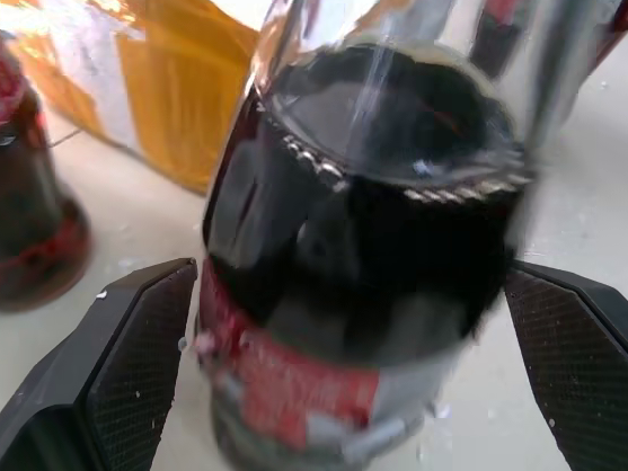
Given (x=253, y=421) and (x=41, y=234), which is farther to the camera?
(x=41, y=234)

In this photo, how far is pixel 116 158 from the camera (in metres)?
0.238

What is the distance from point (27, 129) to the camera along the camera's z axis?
5.43 inches

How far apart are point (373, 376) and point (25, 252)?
0.472 ft

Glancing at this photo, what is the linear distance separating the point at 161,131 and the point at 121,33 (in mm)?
43

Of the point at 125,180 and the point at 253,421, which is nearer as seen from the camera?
the point at 253,421

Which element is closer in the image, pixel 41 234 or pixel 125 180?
pixel 41 234

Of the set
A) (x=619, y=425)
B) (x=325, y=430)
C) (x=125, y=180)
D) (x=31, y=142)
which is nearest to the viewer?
(x=619, y=425)

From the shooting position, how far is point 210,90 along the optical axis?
165 mm

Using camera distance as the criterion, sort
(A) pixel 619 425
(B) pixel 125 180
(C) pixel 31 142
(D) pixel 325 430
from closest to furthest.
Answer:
(A) pixel 619 425
(D) pixel 325 430
(C) pixel 31 142
(B) pixel 125 180

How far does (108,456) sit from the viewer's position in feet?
0.203

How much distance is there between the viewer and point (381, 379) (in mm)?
84

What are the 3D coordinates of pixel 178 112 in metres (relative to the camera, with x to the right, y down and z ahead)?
(-0.056, -0.051, 0.182)

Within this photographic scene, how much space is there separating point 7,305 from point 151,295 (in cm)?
13.9

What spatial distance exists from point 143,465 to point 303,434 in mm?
33

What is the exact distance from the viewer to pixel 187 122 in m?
0.184

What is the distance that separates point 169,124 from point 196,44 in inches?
1.89

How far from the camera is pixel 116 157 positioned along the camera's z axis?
23.9cm

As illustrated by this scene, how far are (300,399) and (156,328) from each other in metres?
0.031

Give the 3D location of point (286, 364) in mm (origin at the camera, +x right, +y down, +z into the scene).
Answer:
(-5, 24, 84)

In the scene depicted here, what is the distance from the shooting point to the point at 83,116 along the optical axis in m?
0.217

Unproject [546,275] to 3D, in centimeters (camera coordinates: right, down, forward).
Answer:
(4.5, 0.8, 8.7)

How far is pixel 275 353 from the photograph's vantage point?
0.083 metres
